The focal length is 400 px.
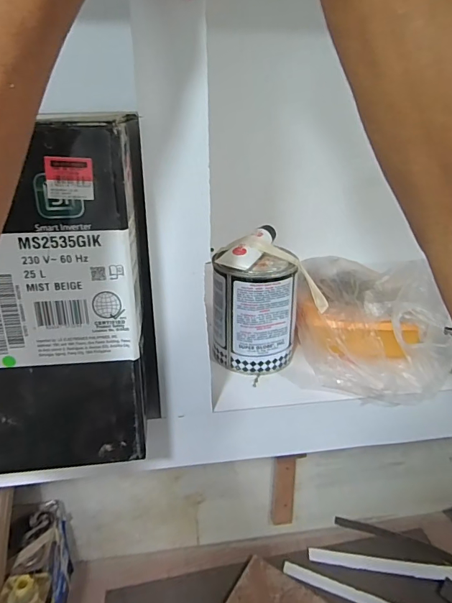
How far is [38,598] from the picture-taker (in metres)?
0.808

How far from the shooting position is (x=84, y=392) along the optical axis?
1.133 ft

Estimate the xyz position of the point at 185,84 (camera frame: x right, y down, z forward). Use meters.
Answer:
(-0.032, -0.169, 0.289)

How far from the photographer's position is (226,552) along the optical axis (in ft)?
3.750

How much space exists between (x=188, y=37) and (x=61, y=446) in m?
0.353

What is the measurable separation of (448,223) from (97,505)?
1.082 metres

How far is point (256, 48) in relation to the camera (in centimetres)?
61.9

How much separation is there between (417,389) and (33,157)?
0.451 metres

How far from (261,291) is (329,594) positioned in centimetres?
92.5

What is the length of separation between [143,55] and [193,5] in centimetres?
5.1

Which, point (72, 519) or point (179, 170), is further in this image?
point (72, 519)

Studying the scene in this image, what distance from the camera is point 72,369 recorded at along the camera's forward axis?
335 millimetres

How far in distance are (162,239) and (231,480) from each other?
2.804 feet

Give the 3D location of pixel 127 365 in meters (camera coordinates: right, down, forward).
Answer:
(-0.082, 0.049, 0.335)

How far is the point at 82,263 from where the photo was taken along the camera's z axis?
0.956ft

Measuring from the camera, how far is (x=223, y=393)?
0.466m

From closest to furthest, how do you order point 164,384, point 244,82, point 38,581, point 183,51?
point 183,51, point 164,384, point 244,82, point 38,581

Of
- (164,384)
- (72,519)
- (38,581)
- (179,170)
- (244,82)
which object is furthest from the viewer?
(72,519)

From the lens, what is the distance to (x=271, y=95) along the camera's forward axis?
0.650 metres

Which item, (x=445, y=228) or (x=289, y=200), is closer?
(x=445, y=228)

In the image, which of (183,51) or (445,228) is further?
(183,51)

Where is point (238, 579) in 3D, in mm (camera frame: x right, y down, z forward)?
(25, 657, 1067)

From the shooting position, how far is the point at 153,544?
1130 millimetres
